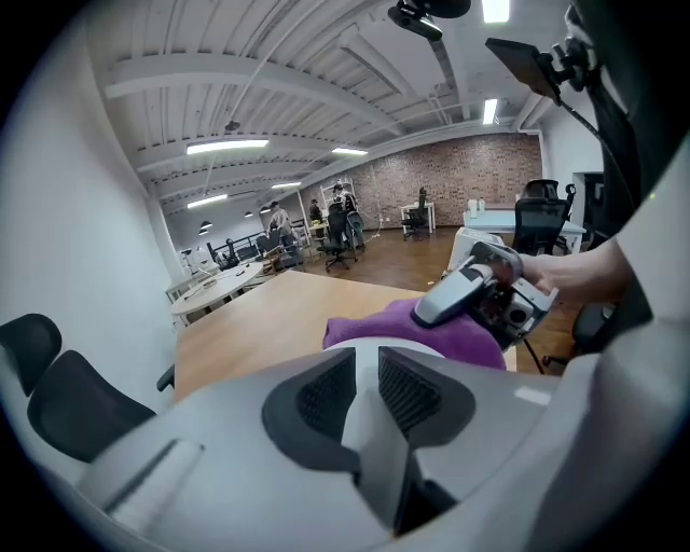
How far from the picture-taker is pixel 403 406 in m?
0.08

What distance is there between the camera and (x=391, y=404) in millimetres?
95

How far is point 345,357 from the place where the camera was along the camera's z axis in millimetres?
96

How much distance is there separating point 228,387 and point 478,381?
119 millimetres

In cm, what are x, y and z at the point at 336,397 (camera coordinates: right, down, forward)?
(-0.7, 8.2, 9.0)

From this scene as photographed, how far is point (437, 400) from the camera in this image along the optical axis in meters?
0.06

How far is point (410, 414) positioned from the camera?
77 millimetres

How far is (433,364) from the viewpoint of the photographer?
0.07 m

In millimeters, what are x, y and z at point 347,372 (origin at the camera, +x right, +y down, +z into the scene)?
(0, 67, 97)

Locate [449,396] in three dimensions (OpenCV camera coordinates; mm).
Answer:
(46, 58, 57)

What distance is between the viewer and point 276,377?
0.230 ft

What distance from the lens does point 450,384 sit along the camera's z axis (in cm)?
5.9

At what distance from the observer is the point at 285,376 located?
72 millimetres
